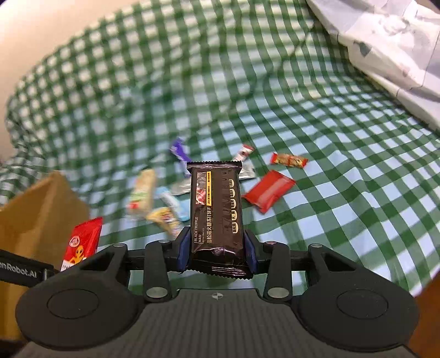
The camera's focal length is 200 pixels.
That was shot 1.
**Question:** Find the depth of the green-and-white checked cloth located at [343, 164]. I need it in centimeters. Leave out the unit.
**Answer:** 32.1

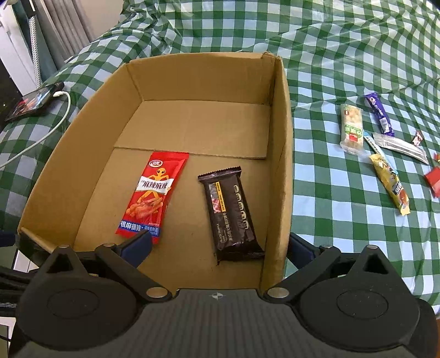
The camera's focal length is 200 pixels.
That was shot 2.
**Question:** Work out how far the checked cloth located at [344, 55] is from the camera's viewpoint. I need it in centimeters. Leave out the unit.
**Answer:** 36.9

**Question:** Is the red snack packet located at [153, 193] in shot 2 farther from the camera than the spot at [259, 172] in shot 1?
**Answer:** no

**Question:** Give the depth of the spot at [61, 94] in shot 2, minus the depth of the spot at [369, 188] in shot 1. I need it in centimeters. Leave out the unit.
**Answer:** -4.1

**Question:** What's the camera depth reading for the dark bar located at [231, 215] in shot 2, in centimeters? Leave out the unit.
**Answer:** 22.5

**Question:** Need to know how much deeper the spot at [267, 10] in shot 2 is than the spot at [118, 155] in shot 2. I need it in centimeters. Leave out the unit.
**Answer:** 6.9

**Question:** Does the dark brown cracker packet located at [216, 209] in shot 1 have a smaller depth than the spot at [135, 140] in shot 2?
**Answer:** yes

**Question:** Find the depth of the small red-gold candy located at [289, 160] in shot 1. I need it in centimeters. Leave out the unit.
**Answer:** 36.0

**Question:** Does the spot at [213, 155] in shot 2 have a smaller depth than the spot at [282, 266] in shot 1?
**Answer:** no

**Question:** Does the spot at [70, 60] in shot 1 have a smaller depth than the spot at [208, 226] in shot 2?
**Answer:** no

